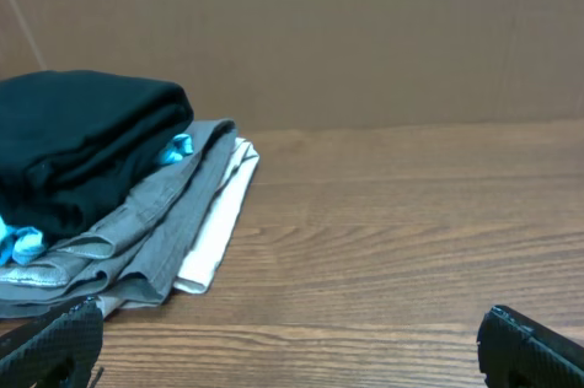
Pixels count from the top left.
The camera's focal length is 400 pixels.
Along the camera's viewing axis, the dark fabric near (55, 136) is 31.8 cm out.
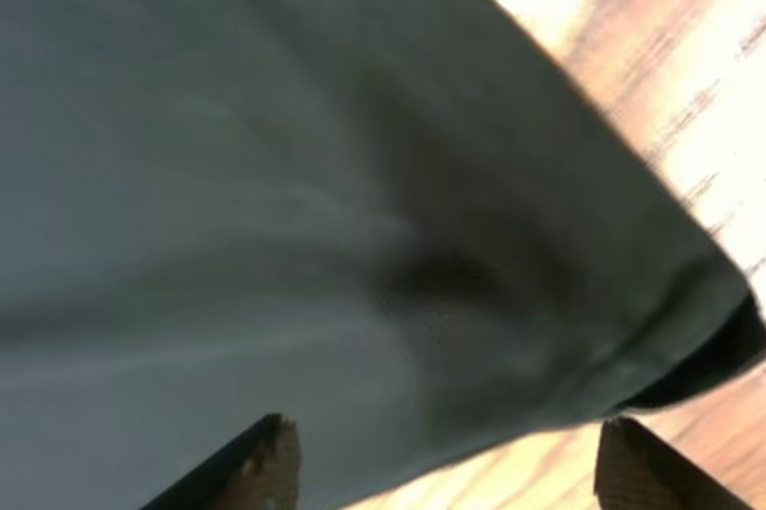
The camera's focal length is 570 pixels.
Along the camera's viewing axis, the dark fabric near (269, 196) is 12.4 cm out.
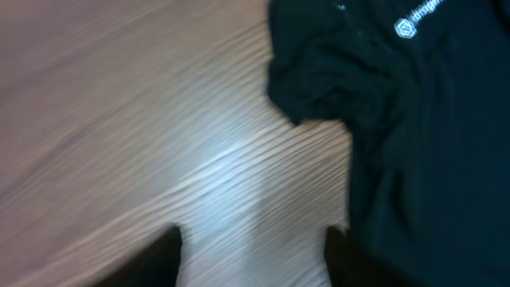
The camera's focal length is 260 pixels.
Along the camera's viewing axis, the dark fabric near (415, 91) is 30.5 cm out.
